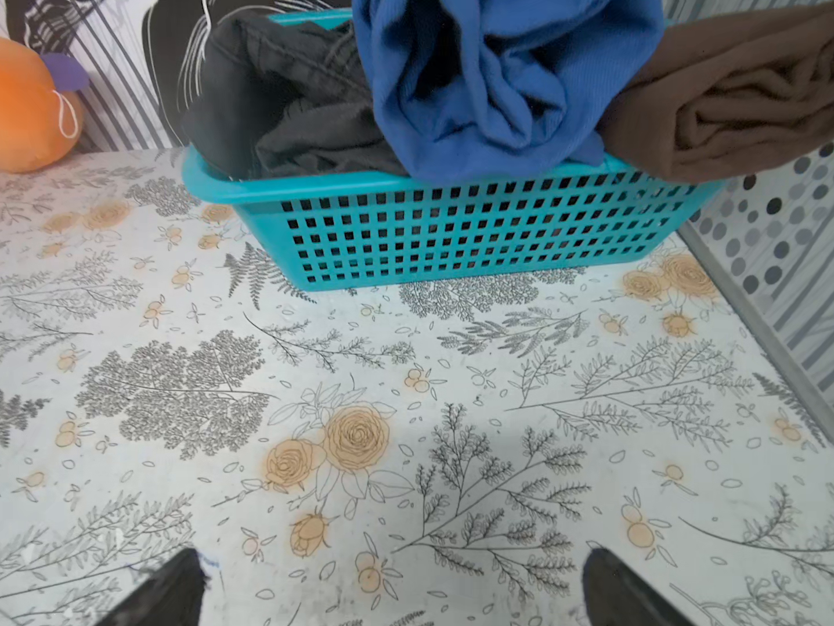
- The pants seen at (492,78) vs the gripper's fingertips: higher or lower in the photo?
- higher
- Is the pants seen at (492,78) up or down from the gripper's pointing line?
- up
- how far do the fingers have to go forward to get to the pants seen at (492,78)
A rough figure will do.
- 0.13 m
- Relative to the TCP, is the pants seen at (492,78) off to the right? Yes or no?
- yes
